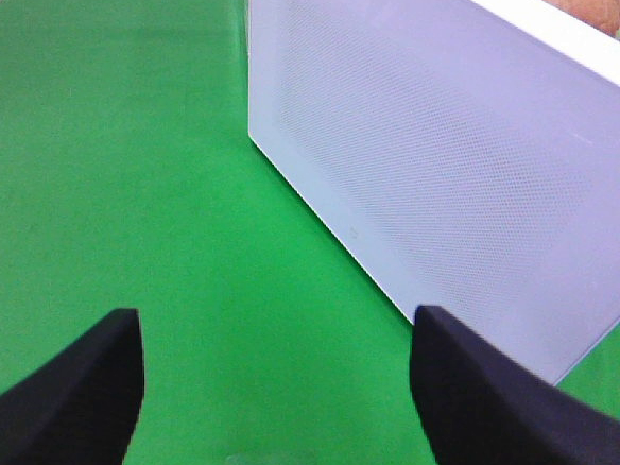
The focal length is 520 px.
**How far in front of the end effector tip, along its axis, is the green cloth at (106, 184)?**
384 millimetres

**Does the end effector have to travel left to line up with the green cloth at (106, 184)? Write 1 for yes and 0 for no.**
1

